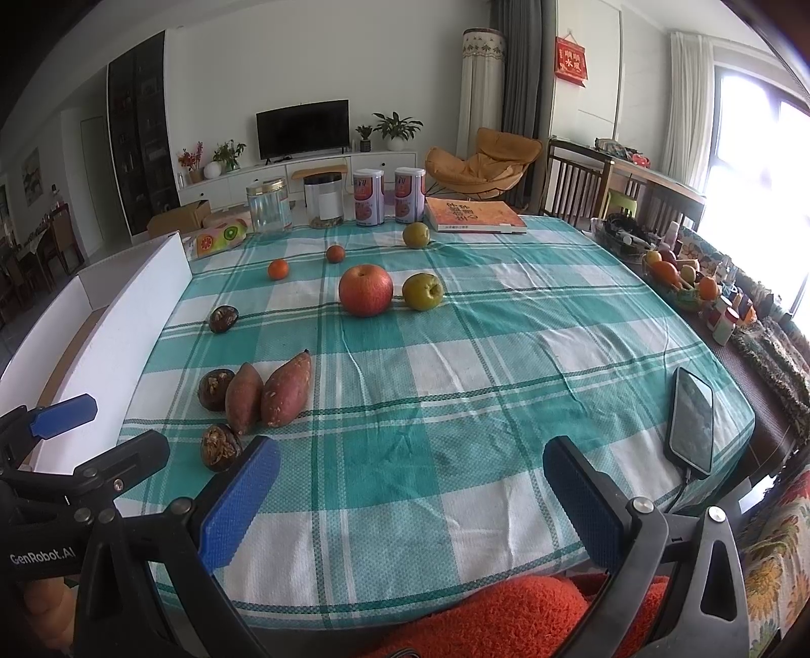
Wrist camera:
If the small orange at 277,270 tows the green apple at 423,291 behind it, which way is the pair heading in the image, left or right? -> Left
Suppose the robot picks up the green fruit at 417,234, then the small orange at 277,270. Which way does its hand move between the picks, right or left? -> Left
